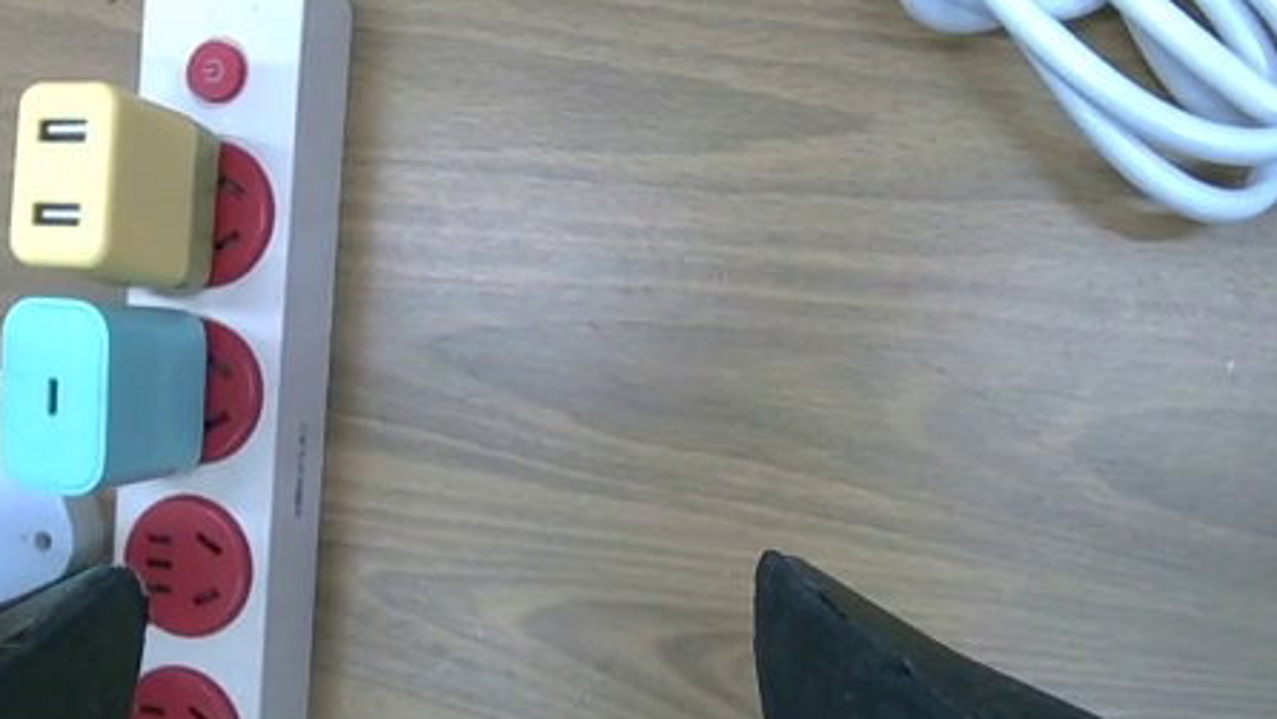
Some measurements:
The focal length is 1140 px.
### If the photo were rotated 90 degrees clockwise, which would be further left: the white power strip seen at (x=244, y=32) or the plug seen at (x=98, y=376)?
the plug

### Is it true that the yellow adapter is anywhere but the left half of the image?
no

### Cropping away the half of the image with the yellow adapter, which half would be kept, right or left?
right

